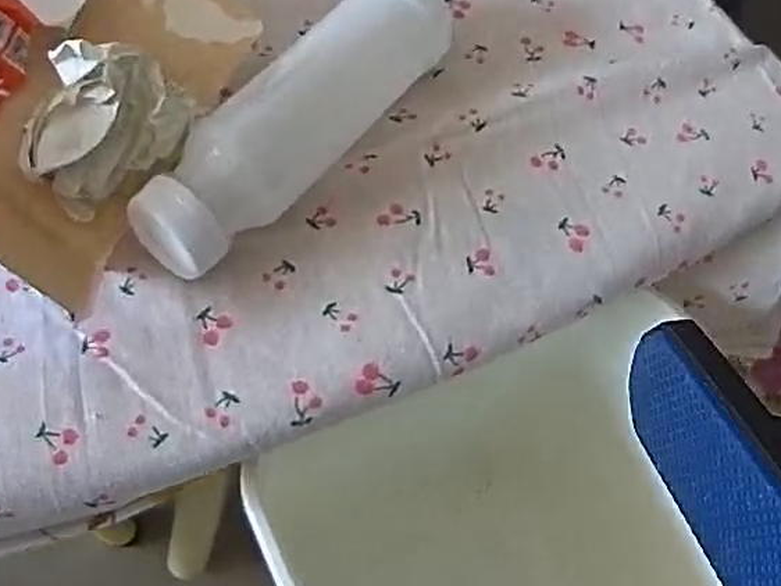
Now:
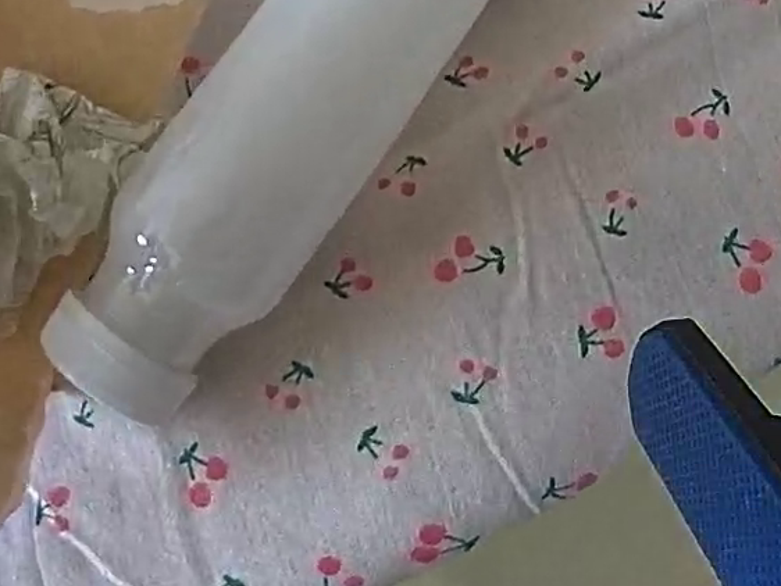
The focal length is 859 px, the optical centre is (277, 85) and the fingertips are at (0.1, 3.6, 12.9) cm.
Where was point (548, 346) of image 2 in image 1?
[447, 266]
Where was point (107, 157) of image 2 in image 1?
[189, 111]
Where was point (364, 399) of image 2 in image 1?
[328, 286]
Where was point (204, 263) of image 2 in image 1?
[260, 160]
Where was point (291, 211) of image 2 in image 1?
[306, 153]
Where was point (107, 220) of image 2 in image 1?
[181, 147]
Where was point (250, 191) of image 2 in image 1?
[283, 132]
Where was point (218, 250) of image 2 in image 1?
[268, 155]
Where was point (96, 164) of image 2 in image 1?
[185, 109]
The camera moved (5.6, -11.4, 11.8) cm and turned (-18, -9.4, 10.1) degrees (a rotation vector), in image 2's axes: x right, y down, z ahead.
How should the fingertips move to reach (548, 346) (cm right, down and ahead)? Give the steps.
In image 1: (447, 266)
Lens distortion: large, but it mostly cancels out here
Without the rotation = (447, 266) rotated by (18, 9.4, -10.1) degrees = (604, -51)
Disparity in y = -51 − 346 = -397 px
Pixels from centre = -51 − 85 = -136 px
Depth = (focal length × move down − pixels from centre × move ahead) / disparity = (859 × (-11.4) − (-136) × 11.8) / (-397) = (-9792.6 − (-1604.8)) / (-397) = -8187.8 / (-397) = 20.6 cm
Right of the camera ≈ 7.0 cm
Down from the camera ≈ 6.7 cm
From the fingertips = (right, down, depth) − fingertips = (7.0, 6.7, 20.6) − (0.1, 3.6, 12.9) = (6.9, 3.1, 7.7) cm
Between the fingers? no
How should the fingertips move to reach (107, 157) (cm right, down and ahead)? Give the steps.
In image 1: (189, 111)
Lens distortion: small
Without the rotation = (189, 111) rotated by (18, 9.4, -10.1) degrees = (312, -161)
Disparity in y = -161 − 157 = -318 px
Pixels from centre = -161 − 85 = -246 px
Depth = (focal length × move down − pixels from centre × move ahead) / disparity = (859 × (-11.4) − (-246) × 11.8) / (-318) = (-9792.6 − (-2902.8)) / (-318) = -6889.8 / (-318) = 21.7 cm
Right of the camera = (x − centre x) × depth / focal length = (107 − 277) × 21.7 / 859 = -4.3 cm
Down from the camera = (y − centre y) × depth / focal length = (157 − 85) × 21.7 / 859 = 1.8 cm
From the fingertips = (right, down, depth) − fingertips = (-4.3, 1.8, 21.7) − (0.1, 3.6, 12.9) = (-4.4, -1.8, 8.8) cm
Between the fingers? no
